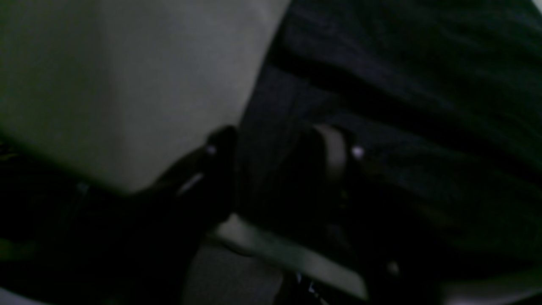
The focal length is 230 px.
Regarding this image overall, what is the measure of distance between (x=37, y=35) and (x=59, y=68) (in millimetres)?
18

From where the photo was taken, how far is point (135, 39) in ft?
0.349

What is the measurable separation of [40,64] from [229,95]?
0.273 ft

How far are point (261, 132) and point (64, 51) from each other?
9.5 cm

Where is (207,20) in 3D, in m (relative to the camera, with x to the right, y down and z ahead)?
(-0.034, -0.066, 0.112)

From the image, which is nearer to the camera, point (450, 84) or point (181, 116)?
point (181, 116)

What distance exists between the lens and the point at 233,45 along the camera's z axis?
11.4cm

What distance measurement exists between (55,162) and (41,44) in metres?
0.053

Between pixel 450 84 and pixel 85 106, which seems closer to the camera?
pixel 85 106

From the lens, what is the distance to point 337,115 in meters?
0.127

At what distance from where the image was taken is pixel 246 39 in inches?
4.56

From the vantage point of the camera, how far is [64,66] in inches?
3.97

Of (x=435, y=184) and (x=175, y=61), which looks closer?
(x=175, y=61)

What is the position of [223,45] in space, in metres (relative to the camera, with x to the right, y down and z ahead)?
(-0.026, -0.054, 0.113)

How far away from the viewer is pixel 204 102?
109mm

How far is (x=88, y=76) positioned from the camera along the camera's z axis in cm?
10.2

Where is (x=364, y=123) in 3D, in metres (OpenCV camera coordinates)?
(0.050, -0.018, 0.131)

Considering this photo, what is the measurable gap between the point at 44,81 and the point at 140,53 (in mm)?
42

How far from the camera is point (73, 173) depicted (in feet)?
0.323

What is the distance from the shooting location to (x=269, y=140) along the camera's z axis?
11.3 centimetres

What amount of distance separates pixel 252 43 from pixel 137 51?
0.054 meters
